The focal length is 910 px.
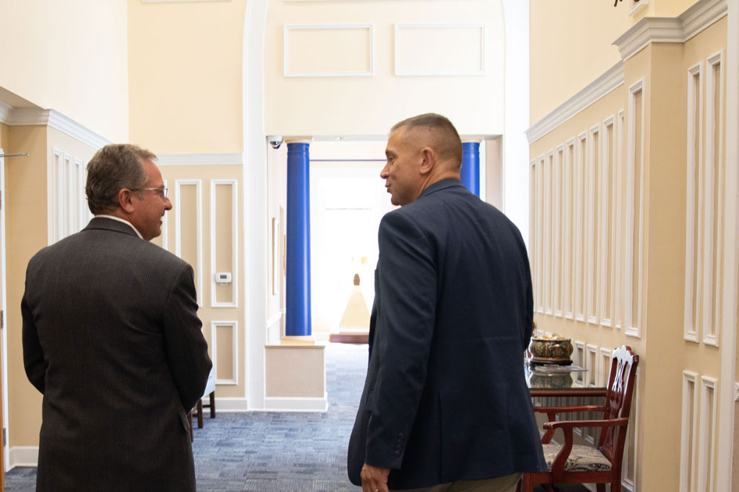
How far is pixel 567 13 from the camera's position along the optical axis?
609cm

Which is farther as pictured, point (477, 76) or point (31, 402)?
point (477, 76)

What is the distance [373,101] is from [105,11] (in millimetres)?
2756

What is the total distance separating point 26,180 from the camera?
6343 mm

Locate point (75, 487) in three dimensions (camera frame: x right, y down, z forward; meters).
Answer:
(-0.75, 0.62, 2.20)

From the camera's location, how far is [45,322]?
2254mm

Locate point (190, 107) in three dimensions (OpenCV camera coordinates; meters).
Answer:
(-1.80, -1.36, 9.11)

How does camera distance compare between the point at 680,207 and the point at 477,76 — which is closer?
the point at 680,207

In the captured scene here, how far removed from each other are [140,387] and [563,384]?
3.31 meters

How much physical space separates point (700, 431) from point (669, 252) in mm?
871

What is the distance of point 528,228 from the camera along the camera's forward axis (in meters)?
7.88

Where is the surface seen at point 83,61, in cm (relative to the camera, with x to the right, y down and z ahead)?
(-233, -149, 738)

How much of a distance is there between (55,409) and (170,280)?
460mm

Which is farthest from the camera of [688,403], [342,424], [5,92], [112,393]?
[342,424]

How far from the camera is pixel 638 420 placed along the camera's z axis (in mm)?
4588

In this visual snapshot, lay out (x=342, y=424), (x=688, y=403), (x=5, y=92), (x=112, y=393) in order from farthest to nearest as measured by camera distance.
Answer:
(x=342, y=424) > (x=5, y=92) > (x=688, y=403) > (x=112, y=393)

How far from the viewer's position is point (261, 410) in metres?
9.09

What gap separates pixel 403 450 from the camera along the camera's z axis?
7.43ft

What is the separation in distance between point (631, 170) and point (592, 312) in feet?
3.98

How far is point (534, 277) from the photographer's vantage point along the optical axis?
303 inches

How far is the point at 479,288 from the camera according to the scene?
93.2 inches

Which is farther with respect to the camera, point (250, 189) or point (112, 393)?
point (250, 189)

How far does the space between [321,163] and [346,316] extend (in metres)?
3.38
